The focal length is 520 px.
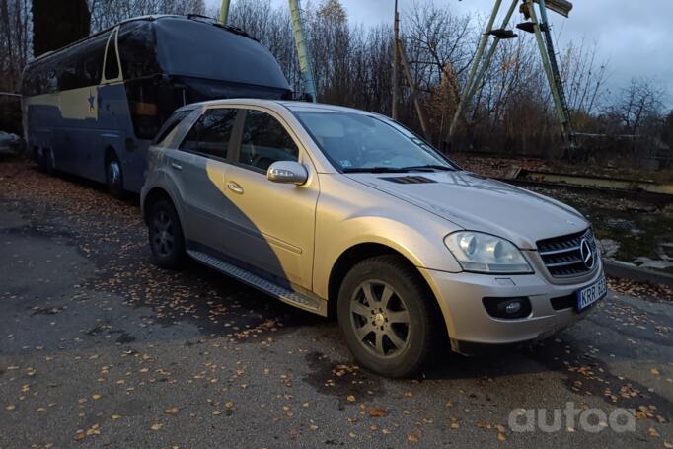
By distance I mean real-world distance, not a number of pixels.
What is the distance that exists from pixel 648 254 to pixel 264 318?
17.2ft

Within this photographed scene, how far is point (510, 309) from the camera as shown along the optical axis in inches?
113

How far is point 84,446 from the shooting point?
2.49m

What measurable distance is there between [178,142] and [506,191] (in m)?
3.17

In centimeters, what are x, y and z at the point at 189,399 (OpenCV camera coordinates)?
(-83, 99, 295)

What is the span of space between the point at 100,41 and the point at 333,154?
23.9 feet

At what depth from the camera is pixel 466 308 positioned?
9.41 feet

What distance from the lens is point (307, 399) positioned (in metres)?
3.01

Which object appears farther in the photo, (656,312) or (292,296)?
(656,312)

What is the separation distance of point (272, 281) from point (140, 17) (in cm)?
632

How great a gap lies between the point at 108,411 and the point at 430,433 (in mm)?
1718

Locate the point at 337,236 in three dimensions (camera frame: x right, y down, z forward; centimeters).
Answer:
(1, 8, 340)

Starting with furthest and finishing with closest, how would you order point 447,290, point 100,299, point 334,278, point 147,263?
point 147,263 > point 100,299 > point 334,278 > point 447,290

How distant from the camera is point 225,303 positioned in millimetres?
4512

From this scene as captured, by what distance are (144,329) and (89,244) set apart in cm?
301

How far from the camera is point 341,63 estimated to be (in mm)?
30359

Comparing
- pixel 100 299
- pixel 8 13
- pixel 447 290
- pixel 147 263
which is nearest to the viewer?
pixel 447 290

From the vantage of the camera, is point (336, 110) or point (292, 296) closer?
point (292, 296)

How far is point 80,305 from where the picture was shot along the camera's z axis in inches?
170

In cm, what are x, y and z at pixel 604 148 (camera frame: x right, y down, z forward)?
(896, -254, 1748)

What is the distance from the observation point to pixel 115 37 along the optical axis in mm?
8672

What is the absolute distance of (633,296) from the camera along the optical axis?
540 cm

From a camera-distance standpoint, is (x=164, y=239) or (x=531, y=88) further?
(x=531, y=88)
